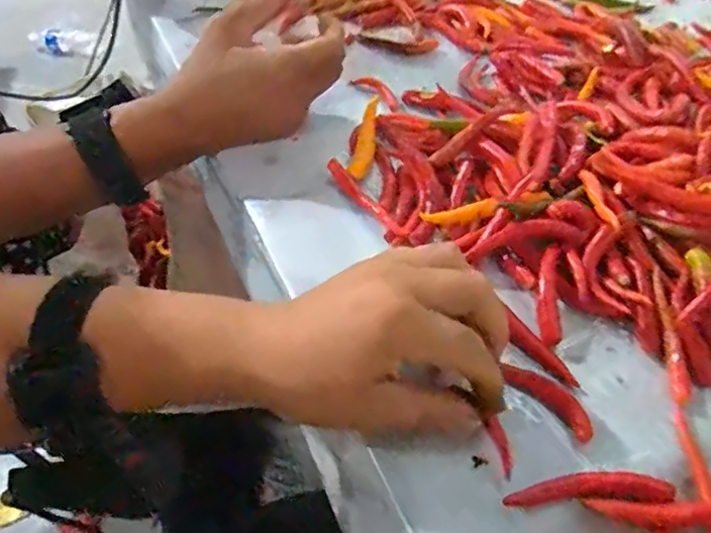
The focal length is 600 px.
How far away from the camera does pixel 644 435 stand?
28.2 cm

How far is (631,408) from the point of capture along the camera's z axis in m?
0.292

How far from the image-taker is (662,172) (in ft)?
1.119

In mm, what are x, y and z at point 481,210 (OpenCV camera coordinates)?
(75, -33, 355)

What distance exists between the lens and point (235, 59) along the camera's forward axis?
1.199 ft

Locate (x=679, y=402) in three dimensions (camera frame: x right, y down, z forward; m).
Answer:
(0.159, 0.067, 0.293)

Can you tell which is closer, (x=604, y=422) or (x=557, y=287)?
(x=604, y=422)

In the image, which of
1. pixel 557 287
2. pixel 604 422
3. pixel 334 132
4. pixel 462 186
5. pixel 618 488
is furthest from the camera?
pixel 334 132

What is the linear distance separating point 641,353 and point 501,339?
0.283 ft

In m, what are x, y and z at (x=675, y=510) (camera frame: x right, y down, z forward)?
(0.137, 0.104, 0.256)

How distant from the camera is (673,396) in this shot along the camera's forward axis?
0.295 m

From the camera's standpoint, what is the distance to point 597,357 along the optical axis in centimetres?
31.0

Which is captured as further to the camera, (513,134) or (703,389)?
(513,134)

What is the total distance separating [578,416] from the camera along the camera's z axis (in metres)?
0.284

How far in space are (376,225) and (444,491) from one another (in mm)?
165

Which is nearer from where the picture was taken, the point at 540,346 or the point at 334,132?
the point at 540,346

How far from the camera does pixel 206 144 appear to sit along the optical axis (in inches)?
15.86

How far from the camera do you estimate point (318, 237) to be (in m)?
0.371

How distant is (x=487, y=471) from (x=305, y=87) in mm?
264

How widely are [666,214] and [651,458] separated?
13.7 centimetres

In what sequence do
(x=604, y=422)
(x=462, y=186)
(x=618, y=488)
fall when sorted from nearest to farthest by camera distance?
(x=618, y=488) < (x=604, y=422) < (x=462, y=186)

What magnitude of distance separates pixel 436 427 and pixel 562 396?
0.065m

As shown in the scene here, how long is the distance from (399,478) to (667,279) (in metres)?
0.181
